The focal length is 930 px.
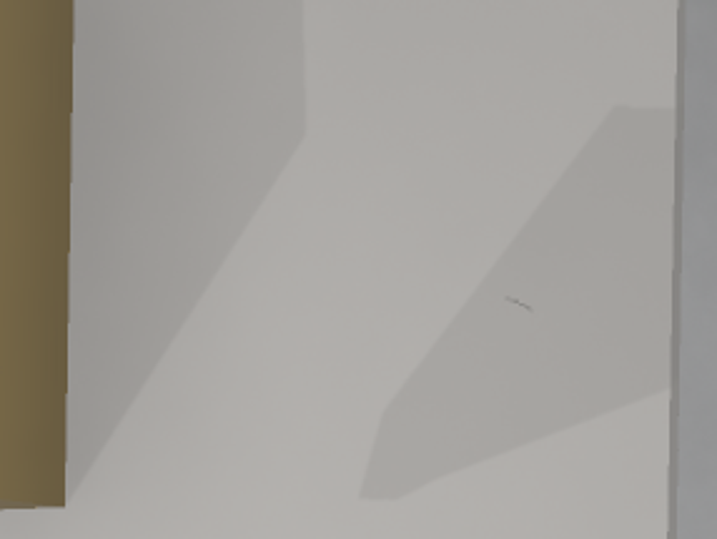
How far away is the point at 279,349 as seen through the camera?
152 millimetres

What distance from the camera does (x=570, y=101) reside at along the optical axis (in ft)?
0.531

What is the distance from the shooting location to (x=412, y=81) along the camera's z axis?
0.165 m

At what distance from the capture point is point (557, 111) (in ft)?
0.530
